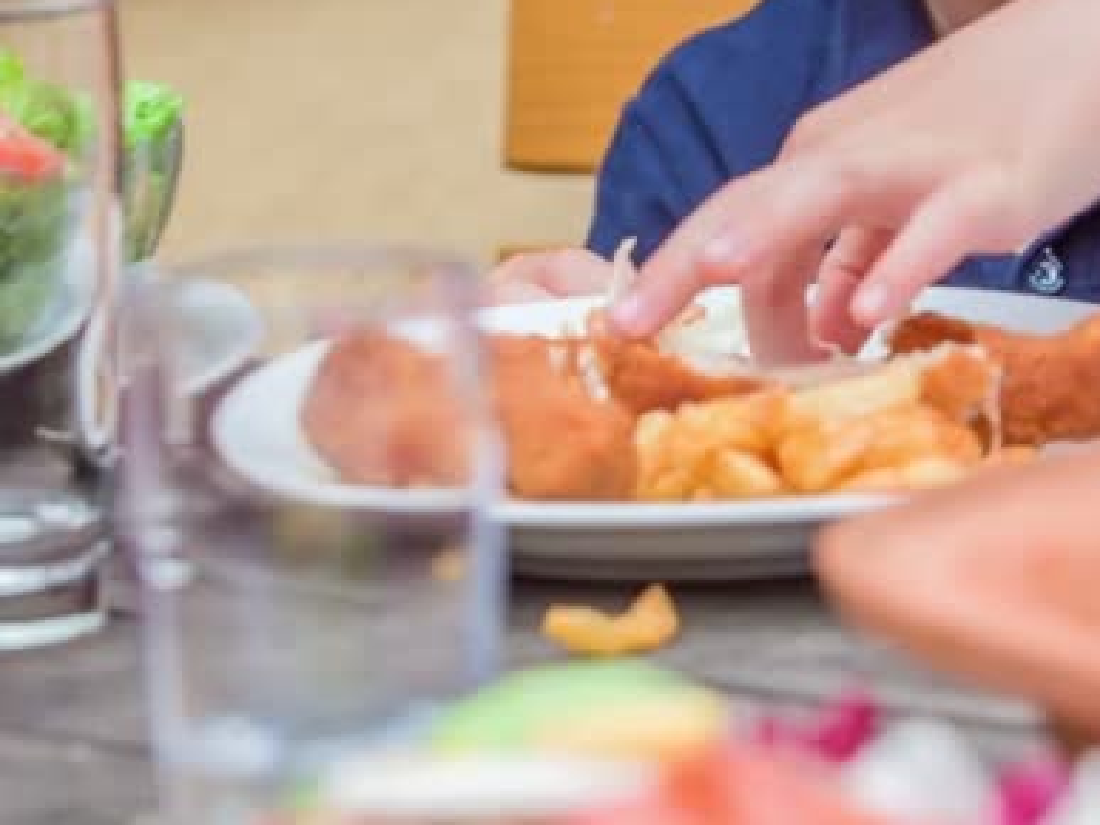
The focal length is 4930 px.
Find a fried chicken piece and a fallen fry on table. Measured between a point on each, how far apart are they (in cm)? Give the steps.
Fried chicken piece: pixel (1067, 371), depth ≈ 133.1 cm
Fallen fry on table: pixel (615, 627), depth ≈ 121.1 cm
Gap across the image ≈ 13.2 cm
Depth gap = 133.1 − 121.1 = 12.0 cm
Straight-line distance = √(gap across the image² + depth gap²) = √(13.2² + 12.0²) = 17.8 cm
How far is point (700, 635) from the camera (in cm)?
121.3
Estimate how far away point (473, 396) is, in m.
0.913
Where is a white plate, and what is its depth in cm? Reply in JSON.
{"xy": [675, 527], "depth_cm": 123.5}
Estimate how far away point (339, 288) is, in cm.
92.0
